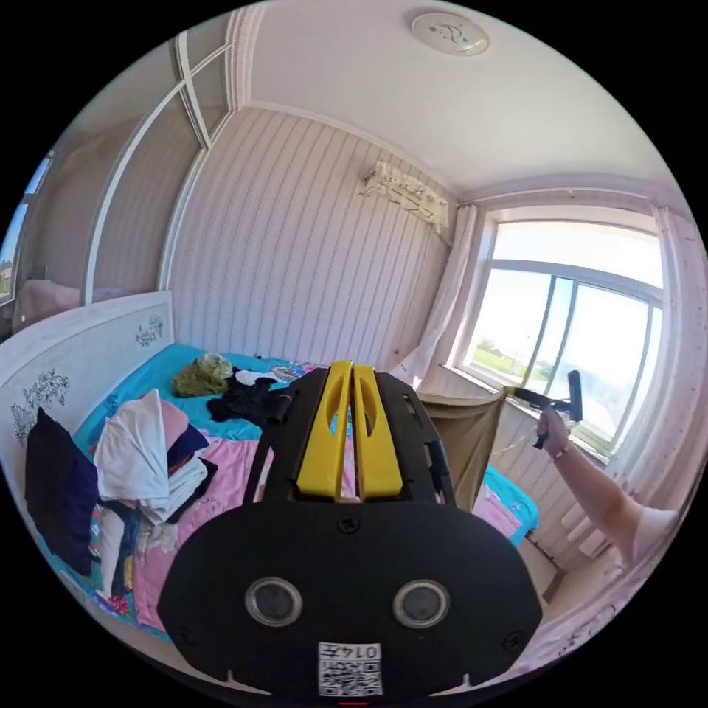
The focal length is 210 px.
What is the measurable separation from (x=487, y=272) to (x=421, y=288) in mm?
847

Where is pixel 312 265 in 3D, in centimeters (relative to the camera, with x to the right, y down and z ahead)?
(-40.6, -88.2, 175.7)

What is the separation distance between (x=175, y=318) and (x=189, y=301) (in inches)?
8.15

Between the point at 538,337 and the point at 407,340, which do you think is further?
the point at 407,340

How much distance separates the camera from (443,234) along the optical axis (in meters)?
2.149

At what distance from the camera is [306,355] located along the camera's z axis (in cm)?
205.2

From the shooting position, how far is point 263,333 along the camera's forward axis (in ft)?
5.938

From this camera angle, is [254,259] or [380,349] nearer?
[254,259]

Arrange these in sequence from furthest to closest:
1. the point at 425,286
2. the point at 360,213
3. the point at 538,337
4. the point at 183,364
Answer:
1. the point at 425,286
2. the point at 360,213
3. the point at 538,337
4. the point at 183,364

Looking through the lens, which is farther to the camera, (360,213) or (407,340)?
(407,340)

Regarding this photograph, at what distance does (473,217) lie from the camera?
1.949m

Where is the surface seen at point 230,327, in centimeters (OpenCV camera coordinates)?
(-113.9, -31.4, 166.1)

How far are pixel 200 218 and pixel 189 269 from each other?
45.1 centimetres

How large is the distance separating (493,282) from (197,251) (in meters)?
2.973

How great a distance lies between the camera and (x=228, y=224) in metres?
1.332

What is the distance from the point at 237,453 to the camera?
75.2 cm

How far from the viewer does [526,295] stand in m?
1.588

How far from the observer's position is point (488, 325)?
6.392 ft

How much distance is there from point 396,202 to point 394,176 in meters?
0.285

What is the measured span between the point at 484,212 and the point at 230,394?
10.376 feet

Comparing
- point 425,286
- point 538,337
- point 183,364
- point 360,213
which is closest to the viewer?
point 183,364

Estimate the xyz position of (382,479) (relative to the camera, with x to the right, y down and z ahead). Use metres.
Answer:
(0.009, 0.039, 0.063)

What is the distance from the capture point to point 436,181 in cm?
189.8
